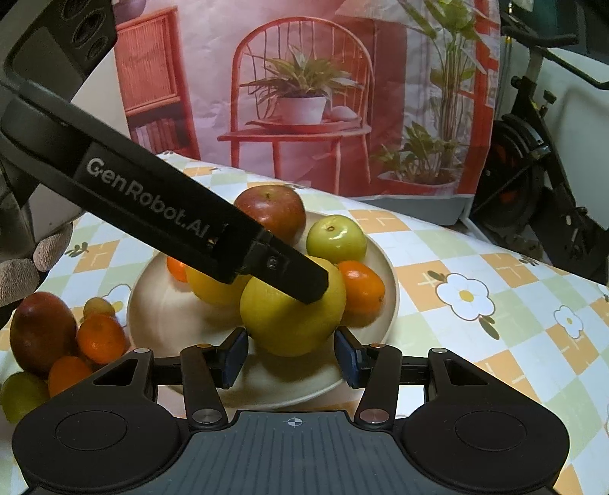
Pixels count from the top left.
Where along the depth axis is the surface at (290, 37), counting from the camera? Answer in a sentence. The surface at (290, 37) sits 58.9 centimeters from the camera.
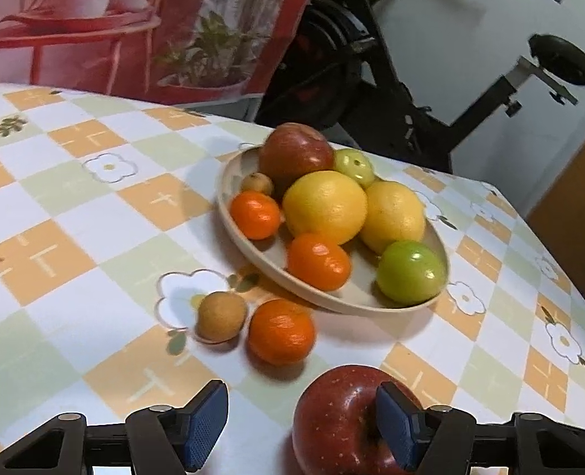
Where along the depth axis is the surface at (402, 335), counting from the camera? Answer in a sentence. The surface at (402, 335) sits 28.5 centimeters from the camera.
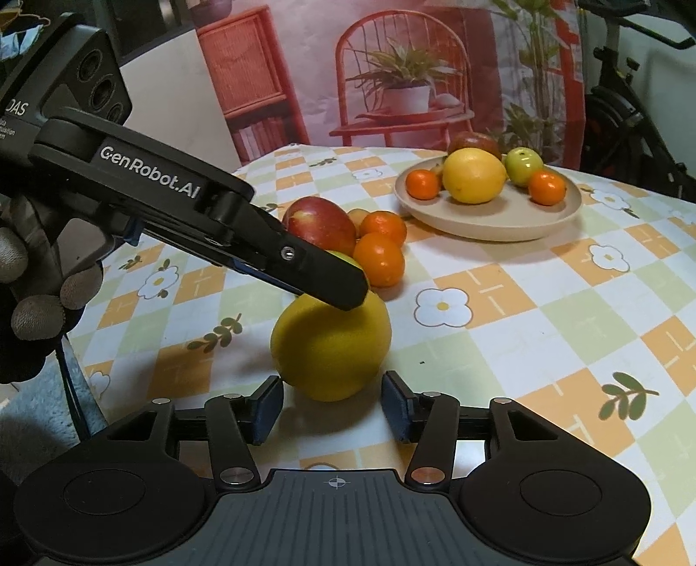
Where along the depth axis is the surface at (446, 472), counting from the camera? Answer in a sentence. The surface at (446, 472) sits 5.9 centimeters from the camera.
